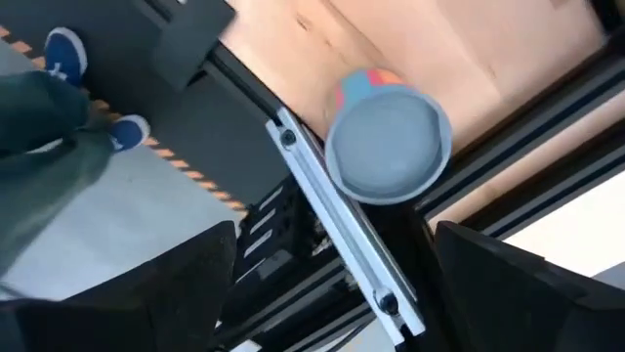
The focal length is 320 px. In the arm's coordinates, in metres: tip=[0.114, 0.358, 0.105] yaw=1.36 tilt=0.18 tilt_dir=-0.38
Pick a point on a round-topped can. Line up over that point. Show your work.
Round-topped can: pixel (388, 142)
Spot straight below the gripper: (335, 150)
Gap right in the picture ≈ 0.027 m
Gap up in the picture ≈ 0.005 m
Picture right, in the arm's axes = (cos(yaw), sin(yaw)) = (cos(1.36), sin(1.36)) = (0.209, 0.978)
Picture up, in the arm's axes = (-sin(yaw), cos(yaw)) = (-0.978, 0.209)
Move = gap right × picture right + gap up × picture up = 0.027 × (0.209, 0.978) + 0.005 × (-0.978, 0.209) = (0.001, 0.027) m
Target = tip + move = (0.114, 0.358) + (0.001, 0.027) = (0.115, 0.385) m
Length of the move = √(0.001² + 0.027²) = 0.027 m
Lined up before the move (within 0.02 m)? 0.027 ≥ 0.02, so no
